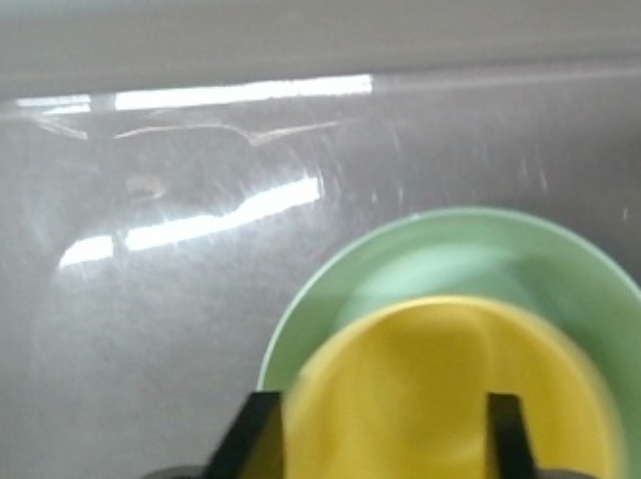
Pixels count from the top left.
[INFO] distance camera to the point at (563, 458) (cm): 18.3
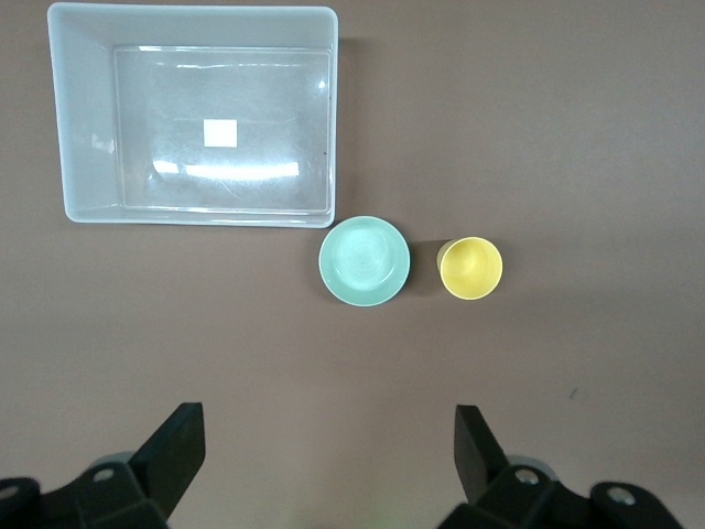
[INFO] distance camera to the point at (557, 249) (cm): 59.9
